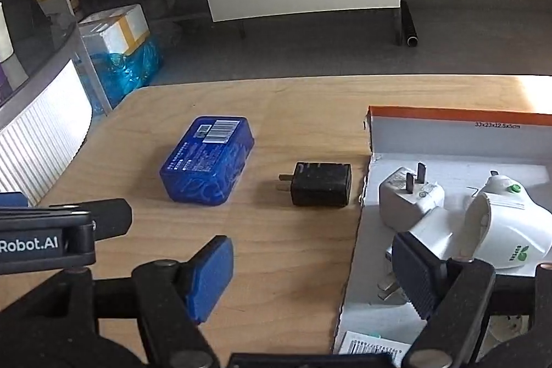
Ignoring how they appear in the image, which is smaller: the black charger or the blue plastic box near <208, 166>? The black charger.
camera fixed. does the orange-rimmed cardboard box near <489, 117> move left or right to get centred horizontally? Left.
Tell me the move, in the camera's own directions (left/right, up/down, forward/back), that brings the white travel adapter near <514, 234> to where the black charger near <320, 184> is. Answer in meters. Left 0.112 m, up 0.023 m, forward 0.090 m.
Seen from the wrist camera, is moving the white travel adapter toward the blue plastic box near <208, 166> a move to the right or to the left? Left.
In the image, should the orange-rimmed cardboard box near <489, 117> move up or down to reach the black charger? Down.
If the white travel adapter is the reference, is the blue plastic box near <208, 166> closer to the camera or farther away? Farther.
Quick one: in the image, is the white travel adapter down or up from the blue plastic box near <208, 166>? Down.
